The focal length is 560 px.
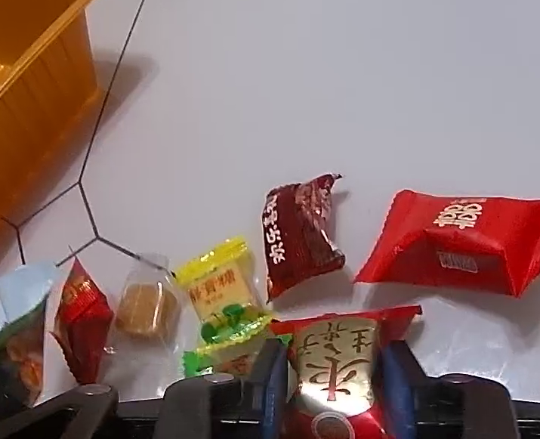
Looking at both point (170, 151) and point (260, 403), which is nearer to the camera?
point (260, 403)

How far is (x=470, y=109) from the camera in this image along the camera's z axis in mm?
236

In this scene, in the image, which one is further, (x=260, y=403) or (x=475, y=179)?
(x=475, y=179)

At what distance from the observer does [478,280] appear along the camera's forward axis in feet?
0.57

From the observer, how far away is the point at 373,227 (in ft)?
0.72

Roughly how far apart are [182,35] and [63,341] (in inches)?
8.35

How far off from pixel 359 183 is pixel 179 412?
16.4 cm

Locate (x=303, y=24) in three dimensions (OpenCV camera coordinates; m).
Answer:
(0.018, -0.111, 0.309)

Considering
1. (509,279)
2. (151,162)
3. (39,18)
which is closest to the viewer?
(509,279)

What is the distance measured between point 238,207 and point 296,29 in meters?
0.12

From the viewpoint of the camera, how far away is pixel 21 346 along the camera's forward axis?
16.4 cm

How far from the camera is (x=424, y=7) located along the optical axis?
28.6 cm

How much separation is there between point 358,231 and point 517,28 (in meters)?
0.14

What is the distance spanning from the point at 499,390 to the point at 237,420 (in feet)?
0.15

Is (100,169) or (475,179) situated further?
(100,169)

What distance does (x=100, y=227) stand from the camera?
0.27m

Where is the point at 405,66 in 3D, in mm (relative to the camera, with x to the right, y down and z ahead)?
(66, -76, 265)

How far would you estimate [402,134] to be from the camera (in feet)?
0.79

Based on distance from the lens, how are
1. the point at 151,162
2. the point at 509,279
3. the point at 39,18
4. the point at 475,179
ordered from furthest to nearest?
1. the point at 39,18
2. the point at 151,162
3. the point at 475,179
4. the point at 509,279

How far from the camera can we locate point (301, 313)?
209 millimetres

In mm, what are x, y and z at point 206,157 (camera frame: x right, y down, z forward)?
(-31, -30, 273)

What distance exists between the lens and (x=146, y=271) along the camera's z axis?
245mm

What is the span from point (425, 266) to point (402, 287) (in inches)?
0.79
